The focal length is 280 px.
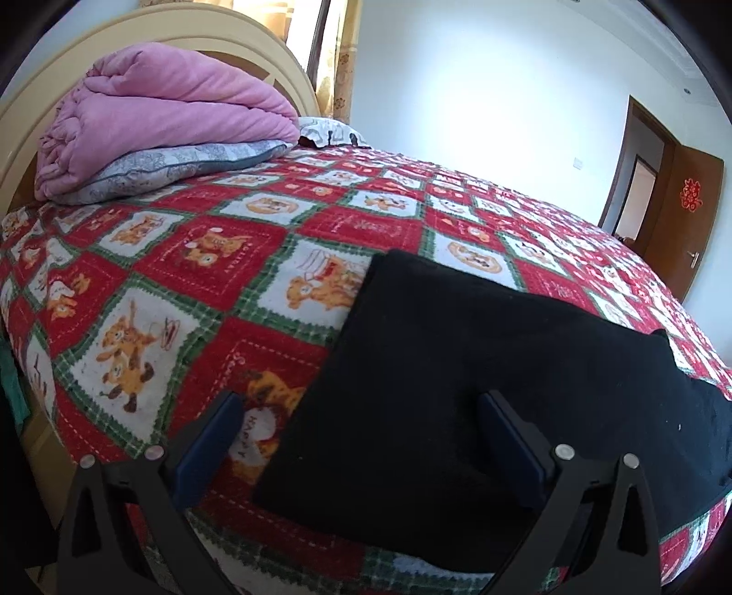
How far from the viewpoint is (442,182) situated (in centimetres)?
61.3

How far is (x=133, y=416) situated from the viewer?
0.294 feet

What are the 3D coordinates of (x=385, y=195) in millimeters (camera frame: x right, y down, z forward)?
(36, -150, 335)

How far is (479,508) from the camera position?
68 millimetres

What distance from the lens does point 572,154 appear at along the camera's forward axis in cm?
157.0

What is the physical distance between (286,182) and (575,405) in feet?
1.24

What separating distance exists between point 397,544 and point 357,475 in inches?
1.07

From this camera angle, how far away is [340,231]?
0.717 ft

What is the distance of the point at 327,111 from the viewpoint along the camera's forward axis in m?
1.37

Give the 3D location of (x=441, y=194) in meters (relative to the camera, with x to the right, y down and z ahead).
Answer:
(0.159, -0.226, 0.483)

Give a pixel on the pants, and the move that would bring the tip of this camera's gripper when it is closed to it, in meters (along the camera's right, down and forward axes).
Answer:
(481, 389), offset (0.049, -0.004, -0.030)

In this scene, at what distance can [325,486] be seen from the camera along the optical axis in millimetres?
71

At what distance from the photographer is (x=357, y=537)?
0.07 metres

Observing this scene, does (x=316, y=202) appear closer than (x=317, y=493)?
No

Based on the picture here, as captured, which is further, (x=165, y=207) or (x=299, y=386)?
(x=165, y=207)

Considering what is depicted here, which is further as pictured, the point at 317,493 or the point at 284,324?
the point at 284,324

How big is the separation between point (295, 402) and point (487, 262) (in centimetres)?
19.8

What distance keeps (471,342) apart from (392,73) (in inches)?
96.22
